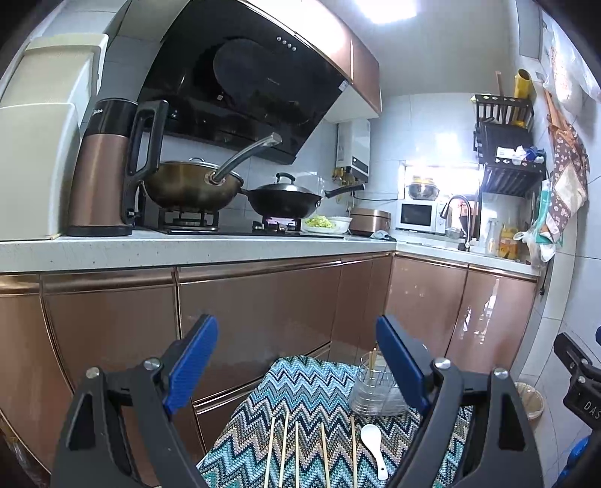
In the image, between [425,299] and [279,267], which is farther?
[425,299]

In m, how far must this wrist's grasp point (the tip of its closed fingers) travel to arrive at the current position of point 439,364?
0.08

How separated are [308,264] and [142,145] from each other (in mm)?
783

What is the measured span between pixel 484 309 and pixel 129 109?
60.56 inches

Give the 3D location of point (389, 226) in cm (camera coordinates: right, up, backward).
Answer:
(75.7, 21.5, -177.8)

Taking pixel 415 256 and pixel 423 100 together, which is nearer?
pixel 415 256

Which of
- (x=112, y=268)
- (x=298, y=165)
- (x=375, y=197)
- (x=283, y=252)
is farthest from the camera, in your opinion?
(x=375, y=197)

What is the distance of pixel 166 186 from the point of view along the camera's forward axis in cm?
51.8

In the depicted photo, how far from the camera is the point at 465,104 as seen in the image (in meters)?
1.23

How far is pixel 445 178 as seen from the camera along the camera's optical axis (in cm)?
147.1

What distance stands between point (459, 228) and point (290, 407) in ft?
5.31

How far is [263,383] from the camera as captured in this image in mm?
500

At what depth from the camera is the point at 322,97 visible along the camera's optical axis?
0.95 meters

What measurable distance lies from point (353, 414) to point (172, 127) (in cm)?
111.6

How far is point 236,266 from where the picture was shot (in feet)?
1.53

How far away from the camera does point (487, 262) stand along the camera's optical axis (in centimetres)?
88.4

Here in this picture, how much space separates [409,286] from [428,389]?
127.5cm

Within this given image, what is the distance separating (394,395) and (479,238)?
1526 millimetres

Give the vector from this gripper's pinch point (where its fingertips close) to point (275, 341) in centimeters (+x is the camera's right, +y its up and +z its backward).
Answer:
(-5.9, -20.8, -46.4)

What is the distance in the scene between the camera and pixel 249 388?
21.34 inches

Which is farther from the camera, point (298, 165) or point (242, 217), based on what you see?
point (298, 165)

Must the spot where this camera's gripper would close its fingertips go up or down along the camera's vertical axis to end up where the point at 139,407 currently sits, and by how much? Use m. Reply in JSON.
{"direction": "down", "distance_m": 0.017}

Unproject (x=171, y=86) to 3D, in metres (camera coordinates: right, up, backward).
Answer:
(-0.467, 0.615, -0.594)

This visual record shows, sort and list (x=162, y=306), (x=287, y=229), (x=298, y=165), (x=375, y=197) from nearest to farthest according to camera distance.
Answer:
(x=162, y=306) < (x=287, y=229) < (x=298, y=165) < (x=375, y=197)

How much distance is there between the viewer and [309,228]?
1284 millimetres

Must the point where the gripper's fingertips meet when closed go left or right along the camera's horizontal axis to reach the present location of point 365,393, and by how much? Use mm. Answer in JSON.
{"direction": "right", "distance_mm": 139}

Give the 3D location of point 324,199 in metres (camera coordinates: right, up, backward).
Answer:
(0.195, 0.381, -1.624)
